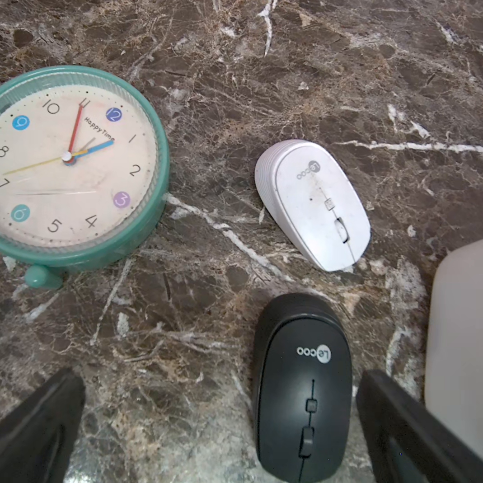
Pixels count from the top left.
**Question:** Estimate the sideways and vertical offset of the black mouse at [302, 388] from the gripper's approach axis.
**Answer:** Shift 4.6 cm right and 7.2 cm down.

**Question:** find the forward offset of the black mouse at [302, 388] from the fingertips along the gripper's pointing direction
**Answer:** About 4.8 cm, forward only.

